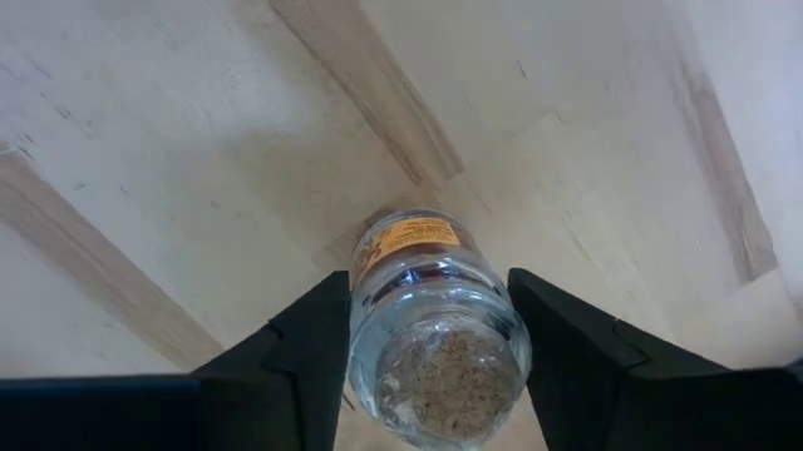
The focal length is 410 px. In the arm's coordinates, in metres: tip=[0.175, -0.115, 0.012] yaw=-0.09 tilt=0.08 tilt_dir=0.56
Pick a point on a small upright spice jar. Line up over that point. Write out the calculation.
Small upright spice jar: pixel (438, 337)
Going straight down, the gripper lands at: (438, 291)
Offset right in the image ≈ -0.005 m
Offset up in the image ≈ 0.008 m, ignoring height (the point only appears below the landing spot because of the viewpoint)
Image right, in the arm's axes = (cos(yaw), sin(yaw)) = (cos(-0.09), sin(-0.09)) = (0.996, -0.090)
Image up, in the arm's axes = (-sin(yaw), cos(yaw)) = (0.090, 0.996)
Move = offset right × image right + offset up × image up = -0.005 × (0.996, -0.090) + 0.008 × (0.090, 0.996) = (-0.004, 0.008) m
Target = tip + move = (0.175, -0.115) + (-0.004, 0.008) = (0.171, -0.107) m
Length of the move = √((-0.004)² + 0.008²) = 0.009 m
Lined up before the move (within 0.02 m)? 0.009 < 0.02, so yes
